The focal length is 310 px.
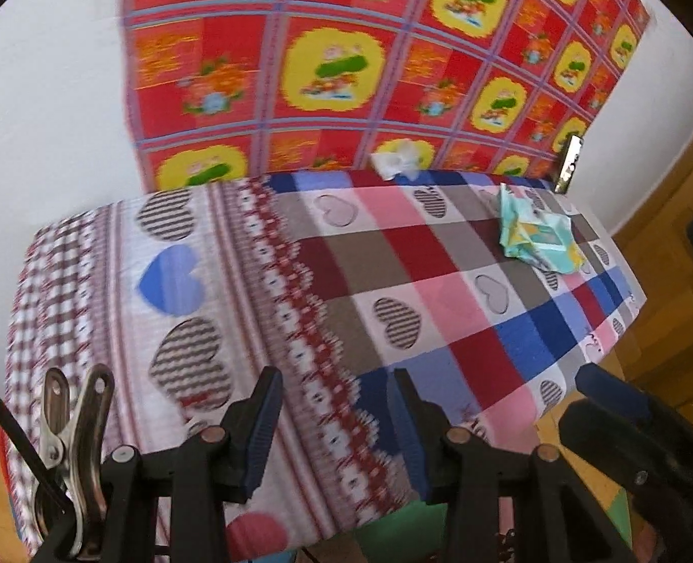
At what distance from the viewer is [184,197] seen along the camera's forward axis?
317 mm

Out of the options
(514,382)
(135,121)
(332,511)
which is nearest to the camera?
(332,511)

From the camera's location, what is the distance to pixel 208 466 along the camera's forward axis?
6.2cm

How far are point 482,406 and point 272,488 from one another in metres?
0.21

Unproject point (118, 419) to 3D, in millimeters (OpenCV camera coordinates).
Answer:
(-184, 110, 183)

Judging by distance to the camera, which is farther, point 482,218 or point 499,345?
point 482,218

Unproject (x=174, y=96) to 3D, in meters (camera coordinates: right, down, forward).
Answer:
(-0.165, -0.185, 0.231)

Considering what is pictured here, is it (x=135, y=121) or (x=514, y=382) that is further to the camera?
(x=514, y=382)

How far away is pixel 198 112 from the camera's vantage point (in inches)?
10.28

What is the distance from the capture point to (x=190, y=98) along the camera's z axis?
24.3 cm

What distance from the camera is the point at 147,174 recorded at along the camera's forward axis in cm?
29.4

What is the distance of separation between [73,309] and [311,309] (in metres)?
0.24

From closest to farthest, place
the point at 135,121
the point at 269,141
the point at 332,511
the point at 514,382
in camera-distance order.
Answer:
1. the point at 332,511
2. the point at 135,121
3. the point at 514,382
4. the point at 269,141

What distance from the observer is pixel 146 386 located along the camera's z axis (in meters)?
0.21

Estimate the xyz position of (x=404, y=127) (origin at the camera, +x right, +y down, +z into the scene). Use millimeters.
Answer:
(83, -216, 393)

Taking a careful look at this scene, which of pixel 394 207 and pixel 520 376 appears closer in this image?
pixel 520 376

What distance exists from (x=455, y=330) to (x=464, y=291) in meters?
0.06

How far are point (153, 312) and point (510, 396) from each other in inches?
14.27

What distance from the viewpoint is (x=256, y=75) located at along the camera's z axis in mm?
255

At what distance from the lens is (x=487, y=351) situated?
30.6 cm

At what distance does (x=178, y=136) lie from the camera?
27.4 centimetres

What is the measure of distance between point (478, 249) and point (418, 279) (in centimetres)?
12.2

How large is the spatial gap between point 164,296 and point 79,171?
19.3cm
